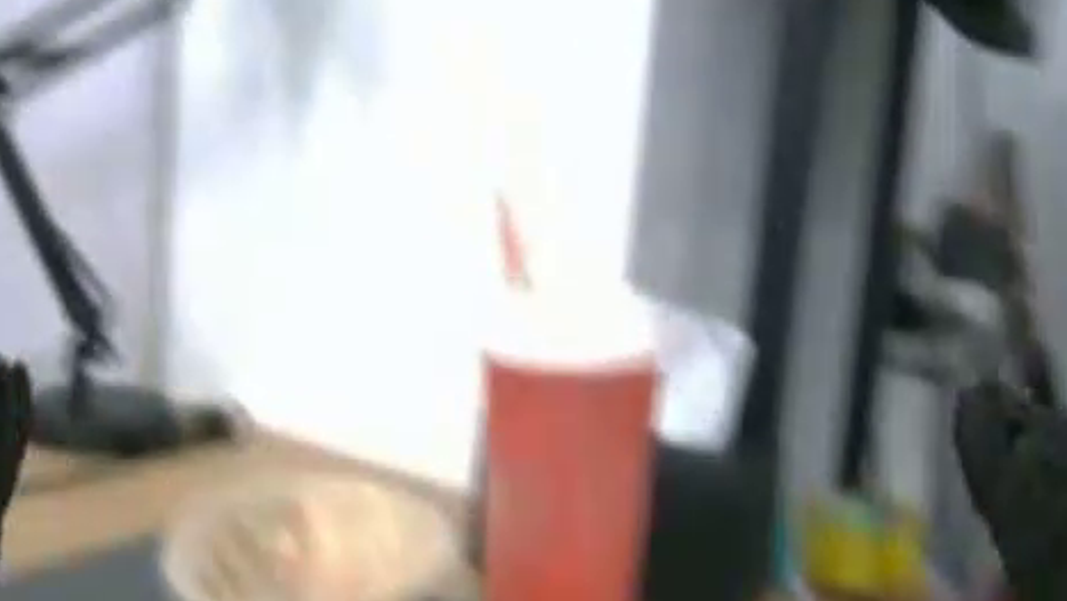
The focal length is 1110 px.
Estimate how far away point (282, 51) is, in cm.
112.1
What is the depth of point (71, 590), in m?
0.715
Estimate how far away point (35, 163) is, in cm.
129.2
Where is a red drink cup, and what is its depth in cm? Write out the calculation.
Position in the image: (567, 366)
Opposite edges: (482, 570), (635, 572)
Apparent size = sqrt((635 - 482)^2 + (572 - 570)^2) = 153 px
True size: about 6.8 cm
Depth = focal length * true size / apparent size = 1110 * 6.8 / 153 = 49.3 cm
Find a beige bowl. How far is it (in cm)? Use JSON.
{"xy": [307, 572], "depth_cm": 68.1}
